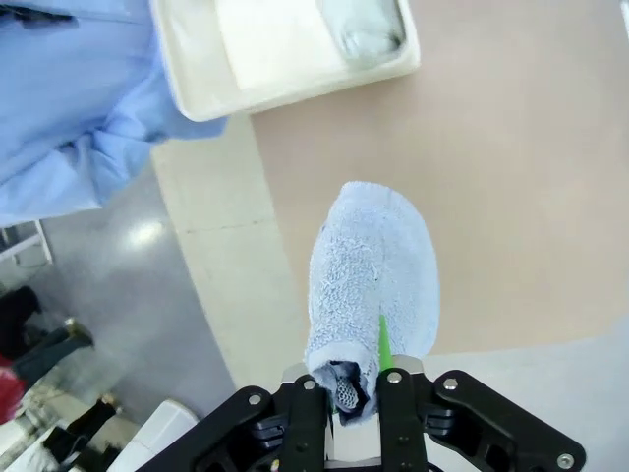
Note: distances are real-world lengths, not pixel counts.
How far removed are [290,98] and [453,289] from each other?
373 millimetres

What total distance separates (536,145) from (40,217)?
27.64 inches

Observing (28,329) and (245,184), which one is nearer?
(245,184)

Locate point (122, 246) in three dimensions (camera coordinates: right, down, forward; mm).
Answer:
(-1204, 33, 2021)

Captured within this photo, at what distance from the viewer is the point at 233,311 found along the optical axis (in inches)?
74.12

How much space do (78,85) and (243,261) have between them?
1.379m

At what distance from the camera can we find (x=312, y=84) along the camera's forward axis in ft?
1.108

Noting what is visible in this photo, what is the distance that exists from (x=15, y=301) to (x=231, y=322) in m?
2.712

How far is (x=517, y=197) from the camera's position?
44.3 cm

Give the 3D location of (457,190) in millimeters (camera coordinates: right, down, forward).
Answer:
(201, -71, 468)

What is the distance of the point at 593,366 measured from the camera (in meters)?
0.790

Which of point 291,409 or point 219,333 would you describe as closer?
point 291,409

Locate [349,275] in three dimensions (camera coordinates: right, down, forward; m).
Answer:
(0.015, 0.014, 0.147)

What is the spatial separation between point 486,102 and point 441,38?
0.339ft

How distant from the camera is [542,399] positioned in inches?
34.48

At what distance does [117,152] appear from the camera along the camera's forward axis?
49.4 centimetres

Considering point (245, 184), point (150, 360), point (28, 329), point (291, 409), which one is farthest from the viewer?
point (28, 329)

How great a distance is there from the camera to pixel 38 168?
370 millimetres

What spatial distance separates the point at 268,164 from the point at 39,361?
2.930m

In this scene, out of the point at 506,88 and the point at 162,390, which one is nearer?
the point at 506,88

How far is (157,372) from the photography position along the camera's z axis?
2.445 m

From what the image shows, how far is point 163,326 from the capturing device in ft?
7.146

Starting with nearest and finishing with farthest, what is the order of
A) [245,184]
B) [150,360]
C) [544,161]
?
[544,161]
[245,184]
[150,360]
